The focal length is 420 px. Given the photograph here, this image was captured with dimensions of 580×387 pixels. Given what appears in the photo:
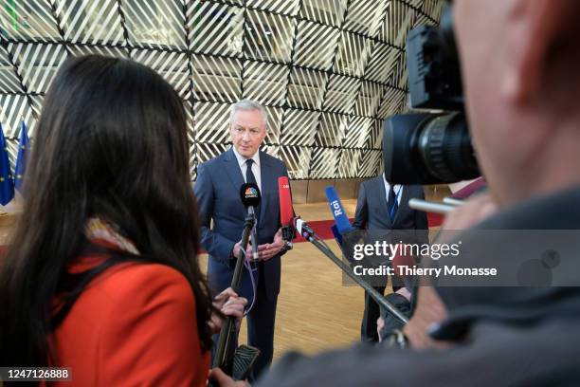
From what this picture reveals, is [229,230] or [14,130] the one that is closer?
[229,230]

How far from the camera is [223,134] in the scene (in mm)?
14469

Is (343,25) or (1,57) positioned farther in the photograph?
(343,25)

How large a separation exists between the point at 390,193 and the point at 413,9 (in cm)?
1744

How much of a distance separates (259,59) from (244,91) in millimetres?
1219

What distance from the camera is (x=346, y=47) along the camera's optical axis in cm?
1661

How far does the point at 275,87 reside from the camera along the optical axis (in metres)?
15.4

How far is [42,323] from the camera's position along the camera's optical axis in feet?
2.77

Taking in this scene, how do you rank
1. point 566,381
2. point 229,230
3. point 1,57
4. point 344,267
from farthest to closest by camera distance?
point 1,57 → point 229,230 → point 344,267 → point 566,381

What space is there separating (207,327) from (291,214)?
1.41m

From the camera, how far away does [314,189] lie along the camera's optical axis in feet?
54.9

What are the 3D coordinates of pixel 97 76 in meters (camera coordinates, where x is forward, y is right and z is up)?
(0.97, -0.45, 0.27)

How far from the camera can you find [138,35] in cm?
1282

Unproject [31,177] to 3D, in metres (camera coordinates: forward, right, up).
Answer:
(0.98, -0.60, 0.04)

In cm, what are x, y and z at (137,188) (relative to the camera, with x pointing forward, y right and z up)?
(97, -35, 1)

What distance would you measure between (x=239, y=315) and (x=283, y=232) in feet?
3.12

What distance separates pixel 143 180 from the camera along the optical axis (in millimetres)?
975

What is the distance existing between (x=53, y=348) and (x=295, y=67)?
1551 cm

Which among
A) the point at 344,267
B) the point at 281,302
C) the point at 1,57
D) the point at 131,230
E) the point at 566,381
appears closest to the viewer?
the point at 566,381

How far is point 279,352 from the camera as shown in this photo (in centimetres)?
375

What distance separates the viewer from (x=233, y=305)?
1.41 m

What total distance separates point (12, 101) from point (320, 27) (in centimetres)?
1044

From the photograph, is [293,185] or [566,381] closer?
[566,381]
